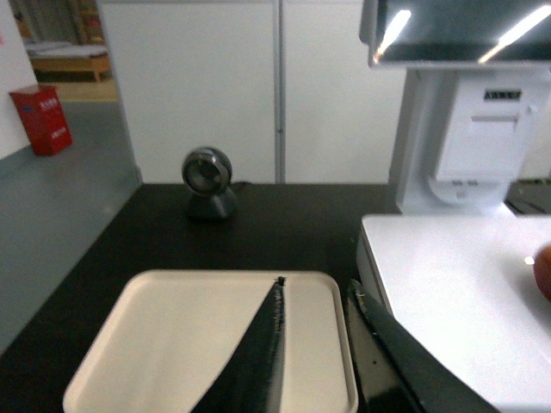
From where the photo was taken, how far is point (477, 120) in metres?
0.466

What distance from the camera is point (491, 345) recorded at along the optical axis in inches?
12.33

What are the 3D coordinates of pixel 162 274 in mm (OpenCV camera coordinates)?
(-178, 90, 517)

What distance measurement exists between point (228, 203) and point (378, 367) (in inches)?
23.54

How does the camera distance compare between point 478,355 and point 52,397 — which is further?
point 52,397

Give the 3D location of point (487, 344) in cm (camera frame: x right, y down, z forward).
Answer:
(19.0, 12.0, 31.4)

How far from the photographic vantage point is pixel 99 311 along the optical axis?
0.468 metres

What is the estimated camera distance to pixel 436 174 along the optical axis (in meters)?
0.508

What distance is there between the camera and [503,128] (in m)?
0.472

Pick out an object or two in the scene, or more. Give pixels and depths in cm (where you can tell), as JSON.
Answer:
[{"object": "beige tray", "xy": [173, 345], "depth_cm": 41.8}, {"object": "scale", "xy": [448, 293]}, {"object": "round black scanner", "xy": [208, 181], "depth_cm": 62.5}]

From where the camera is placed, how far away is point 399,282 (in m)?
0.386

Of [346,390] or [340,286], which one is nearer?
[346,390]

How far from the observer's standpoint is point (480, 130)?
1.552ft

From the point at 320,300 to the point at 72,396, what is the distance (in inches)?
11.89

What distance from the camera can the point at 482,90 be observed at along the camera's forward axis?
0.448m

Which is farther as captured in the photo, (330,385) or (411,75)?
(411,75)

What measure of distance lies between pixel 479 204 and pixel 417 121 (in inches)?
7.14

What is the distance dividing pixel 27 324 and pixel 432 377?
0.537 metres
